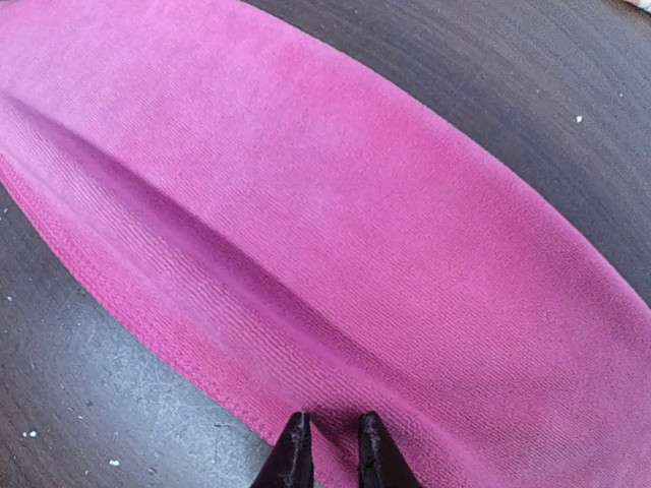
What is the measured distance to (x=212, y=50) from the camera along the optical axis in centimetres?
13.0

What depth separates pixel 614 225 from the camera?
0.13 meters

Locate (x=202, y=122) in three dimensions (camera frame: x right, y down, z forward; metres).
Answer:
(-0.050, -0.047, 0.124)

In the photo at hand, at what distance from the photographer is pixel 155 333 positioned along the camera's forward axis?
0.361 ft

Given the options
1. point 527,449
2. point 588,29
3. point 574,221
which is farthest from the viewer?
point 588,29

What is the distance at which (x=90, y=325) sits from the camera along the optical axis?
11.3cm

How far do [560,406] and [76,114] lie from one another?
24.9cm

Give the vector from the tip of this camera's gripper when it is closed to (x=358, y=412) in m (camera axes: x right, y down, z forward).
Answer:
(0.008, 0.003, 0.015)

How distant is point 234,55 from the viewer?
130 mm

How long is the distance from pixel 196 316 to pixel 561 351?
0.458 ft

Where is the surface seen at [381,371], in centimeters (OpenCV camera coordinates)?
(1.7, 4.4, 11.1)

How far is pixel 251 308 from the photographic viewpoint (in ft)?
0.37

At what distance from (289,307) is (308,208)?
3.4 centimetres

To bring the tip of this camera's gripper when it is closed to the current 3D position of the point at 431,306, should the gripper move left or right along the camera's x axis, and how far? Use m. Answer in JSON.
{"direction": "right", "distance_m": 0.033}

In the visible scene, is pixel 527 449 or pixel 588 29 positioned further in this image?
pixel 588 29

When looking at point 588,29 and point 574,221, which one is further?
point 588,29

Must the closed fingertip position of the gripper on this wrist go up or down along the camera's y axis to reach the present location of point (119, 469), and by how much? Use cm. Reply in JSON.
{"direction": "down", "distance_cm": 4.0}

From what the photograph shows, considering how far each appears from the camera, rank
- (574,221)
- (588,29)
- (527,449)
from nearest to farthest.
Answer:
(527,449) → (574,221) → (588,29)

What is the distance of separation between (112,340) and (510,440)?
0.16m

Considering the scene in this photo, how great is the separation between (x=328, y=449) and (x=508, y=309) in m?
0.08

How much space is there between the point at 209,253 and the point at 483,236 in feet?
0.32

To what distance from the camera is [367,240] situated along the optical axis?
0.12 m

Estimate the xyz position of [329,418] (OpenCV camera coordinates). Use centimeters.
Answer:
(-0.1, 6.0, 10.7)

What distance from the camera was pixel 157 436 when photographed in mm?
107

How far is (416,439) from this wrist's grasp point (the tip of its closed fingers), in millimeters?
36

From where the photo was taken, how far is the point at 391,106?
12.6cm
